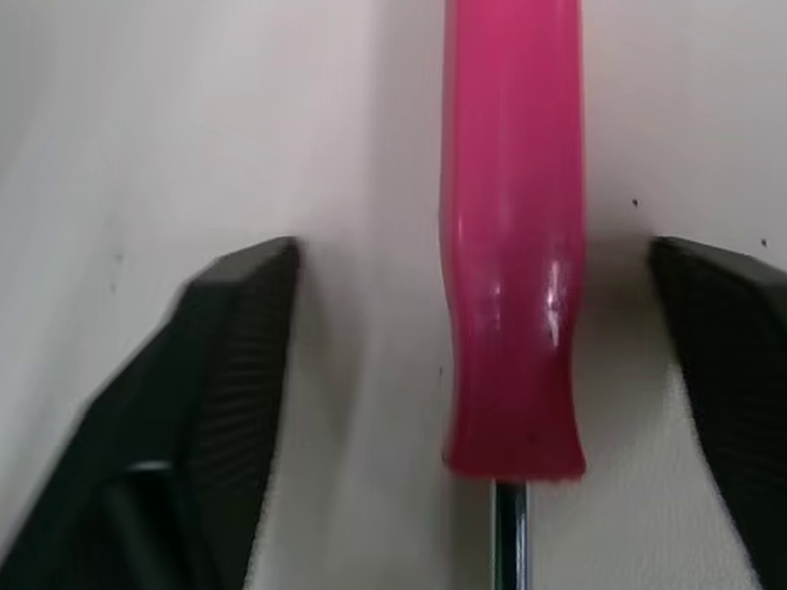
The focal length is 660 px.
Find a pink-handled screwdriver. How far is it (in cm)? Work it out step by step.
Pixel: (515, 167)
Edges: (441, 243), (585, 243)
Size in pixels = 585 − 441 = 144 px
Physical size ≈ 2.0 cm
Distance from the camera = focal length × physical size ÷ size in pixels = 660 × 2.0 ÷ 144 = 9.2 cm
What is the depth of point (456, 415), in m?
0.086
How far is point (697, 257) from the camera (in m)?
0.087
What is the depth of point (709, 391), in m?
0.081
